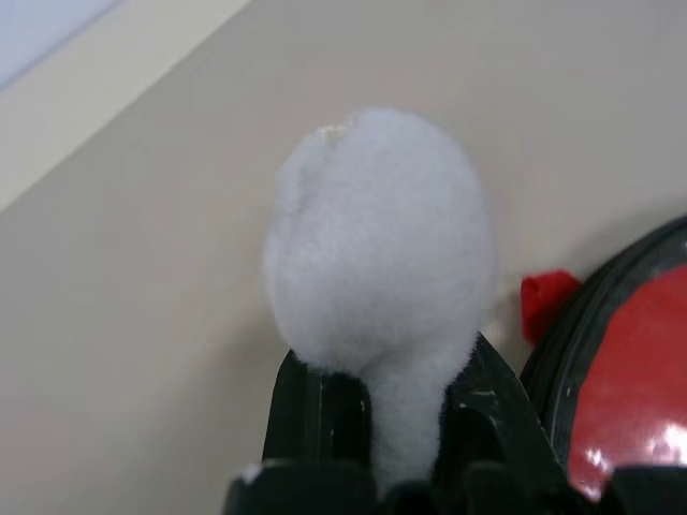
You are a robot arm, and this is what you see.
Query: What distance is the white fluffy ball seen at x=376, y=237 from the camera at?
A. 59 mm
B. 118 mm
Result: A
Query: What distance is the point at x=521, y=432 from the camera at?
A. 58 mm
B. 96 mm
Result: A
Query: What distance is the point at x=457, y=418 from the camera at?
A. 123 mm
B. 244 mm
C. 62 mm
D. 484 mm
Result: C
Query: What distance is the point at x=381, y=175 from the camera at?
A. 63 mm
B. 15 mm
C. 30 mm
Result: A
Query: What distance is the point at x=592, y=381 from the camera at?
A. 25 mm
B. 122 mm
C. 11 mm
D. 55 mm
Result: B
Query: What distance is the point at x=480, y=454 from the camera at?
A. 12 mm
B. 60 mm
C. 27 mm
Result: B
